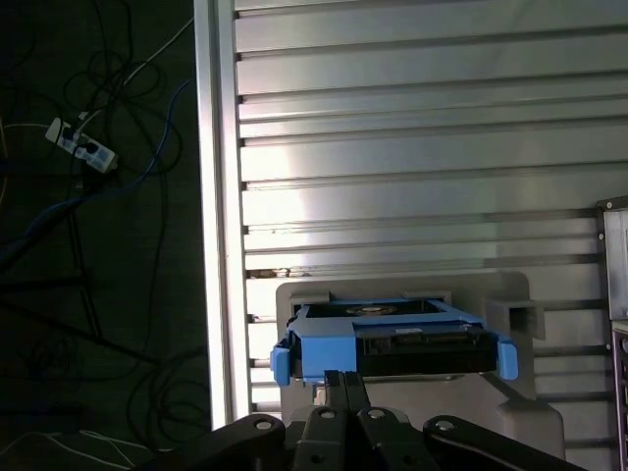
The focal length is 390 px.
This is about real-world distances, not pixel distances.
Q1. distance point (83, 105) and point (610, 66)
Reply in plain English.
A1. From point (83, 105) to point (610, 66) it is 53.0 inches.

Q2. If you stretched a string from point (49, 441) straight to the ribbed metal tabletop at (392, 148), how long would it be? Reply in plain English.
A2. The straight-line distance between point (49, 441) and the ribbed metal tabletop at (392, 148) is 57.2 inches.

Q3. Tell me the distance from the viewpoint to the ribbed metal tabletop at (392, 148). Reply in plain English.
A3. The ribbed metal tabletop at (392, 148) has a depth from the camera of 13.6 inches.

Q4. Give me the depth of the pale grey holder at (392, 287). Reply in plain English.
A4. The pale grey holder at (392, 287) sits 13.3 inches from the camera.

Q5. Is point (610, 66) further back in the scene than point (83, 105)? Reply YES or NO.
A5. NO

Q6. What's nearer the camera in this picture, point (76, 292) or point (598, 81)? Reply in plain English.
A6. Of point (76, 292) and point (598, 81), the lower depth value goes to point (598, 81).

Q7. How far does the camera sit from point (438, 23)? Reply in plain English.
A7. In this image, the depth of point (438, 23) is roughly 13.5 inches.

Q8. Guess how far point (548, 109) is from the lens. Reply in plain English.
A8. The photo places point (548, 109) at a depth of 13.3 inches.

